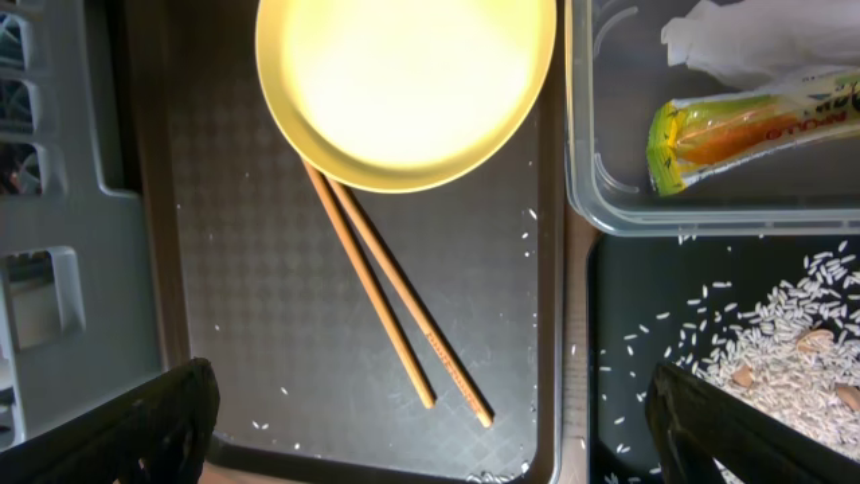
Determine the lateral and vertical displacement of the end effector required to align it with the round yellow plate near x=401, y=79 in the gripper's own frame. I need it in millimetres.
Move 17mm to the left and 49mm up.
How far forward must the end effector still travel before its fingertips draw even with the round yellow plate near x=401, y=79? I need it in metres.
About 0.222m along the axis.
